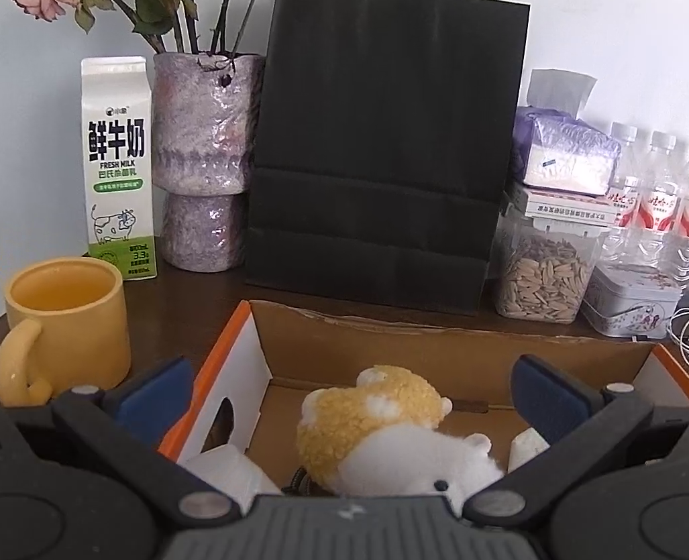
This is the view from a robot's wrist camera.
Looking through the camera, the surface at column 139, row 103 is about 43.8 centimeters away.
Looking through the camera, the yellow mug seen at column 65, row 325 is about 29.8 centimeters away.
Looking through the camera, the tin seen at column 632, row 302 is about 48.4 centimeters away.
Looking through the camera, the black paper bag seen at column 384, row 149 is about 47.7 centimeters away.
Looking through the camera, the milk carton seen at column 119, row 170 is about 45.3 centimeters away.
